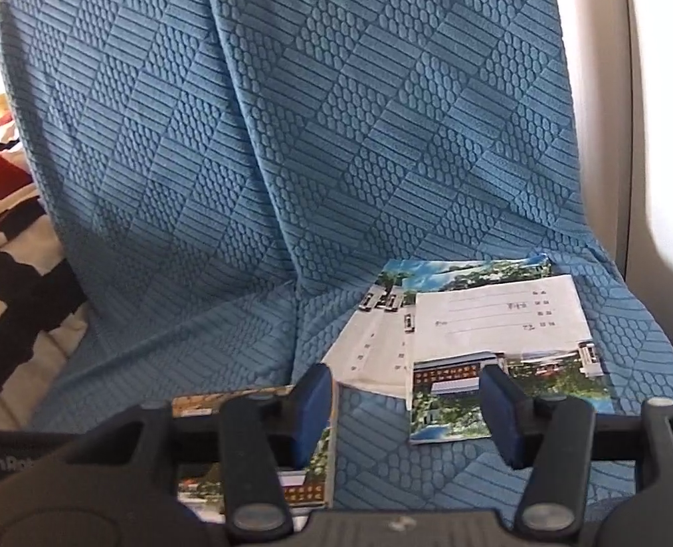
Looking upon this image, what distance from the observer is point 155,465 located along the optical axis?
0.235 ft

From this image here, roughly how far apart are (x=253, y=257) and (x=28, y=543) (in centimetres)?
58.5

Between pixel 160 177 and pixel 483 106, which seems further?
pixel 160 177

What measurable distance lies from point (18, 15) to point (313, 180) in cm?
47.4

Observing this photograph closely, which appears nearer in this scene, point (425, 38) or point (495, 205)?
point (425, 38)

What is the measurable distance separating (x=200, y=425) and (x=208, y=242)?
0.551m

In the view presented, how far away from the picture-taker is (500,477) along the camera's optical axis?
35.6cm

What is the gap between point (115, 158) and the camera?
575 mm

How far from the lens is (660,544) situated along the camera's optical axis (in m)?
0.043

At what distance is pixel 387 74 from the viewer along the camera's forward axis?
1.599 ft

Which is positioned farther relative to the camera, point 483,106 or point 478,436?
point 483,106

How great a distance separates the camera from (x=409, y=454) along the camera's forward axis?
15.89 inches

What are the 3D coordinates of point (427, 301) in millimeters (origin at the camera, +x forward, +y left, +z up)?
(538, -100, -31)

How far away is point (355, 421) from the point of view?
1.485 feet

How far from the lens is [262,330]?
1.975 feet

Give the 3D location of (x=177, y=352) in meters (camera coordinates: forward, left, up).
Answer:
(0.615, 0.209, -0.102)

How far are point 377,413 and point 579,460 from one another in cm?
40.0
